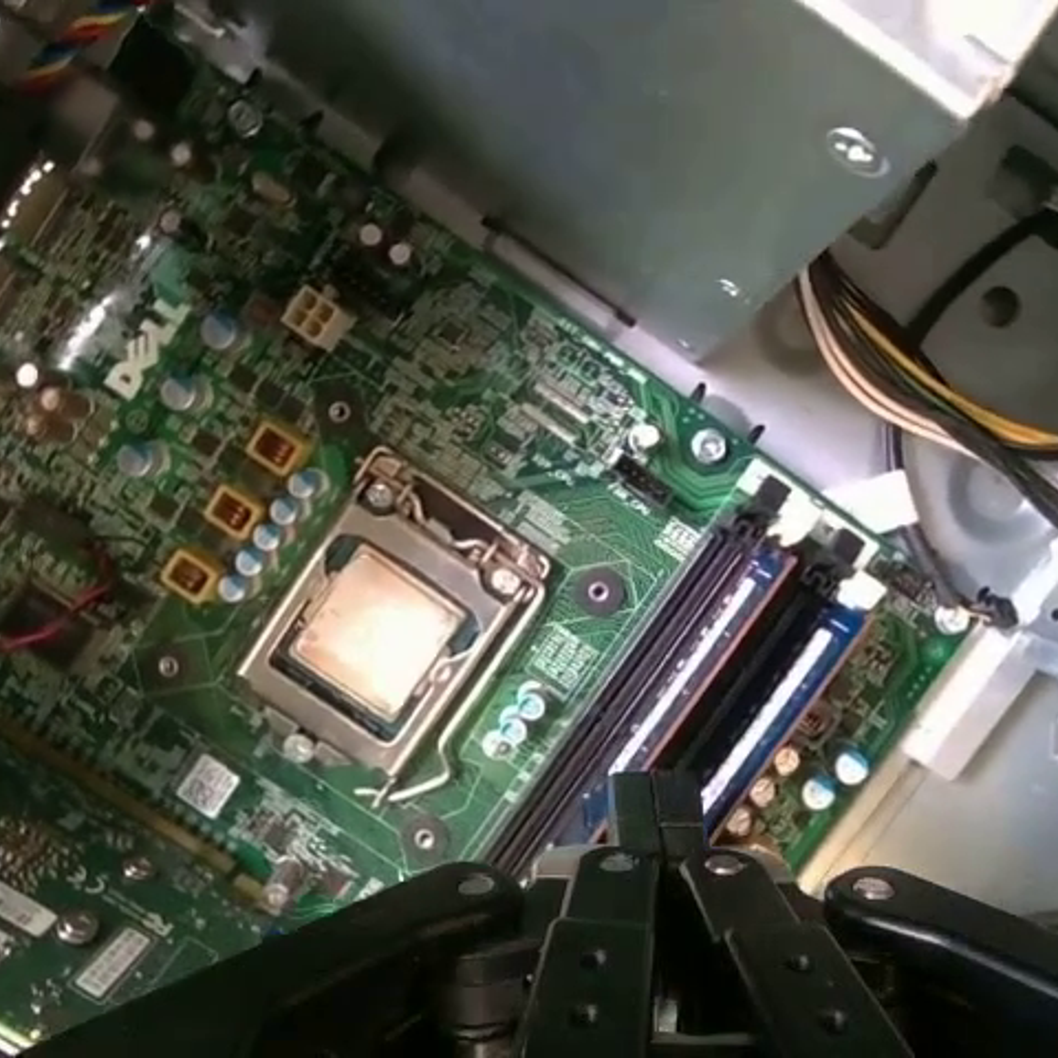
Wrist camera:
sensor-to-processor socket seen at [386, 640] distance ... 206 mm.
width of the processor socket seen at [386, 640] ... 51 mm.
